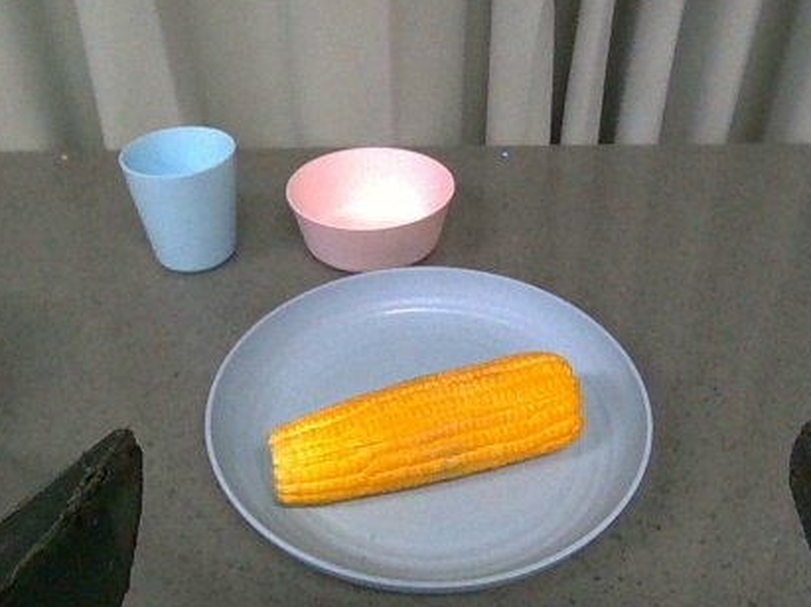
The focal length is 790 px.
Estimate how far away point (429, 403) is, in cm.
36.9
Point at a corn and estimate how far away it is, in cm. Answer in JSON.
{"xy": [474, 418], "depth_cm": 36.8}
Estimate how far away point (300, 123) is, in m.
0.723
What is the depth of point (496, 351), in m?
0.465
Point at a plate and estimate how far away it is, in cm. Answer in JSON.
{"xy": [362, 332], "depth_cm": 47.9}
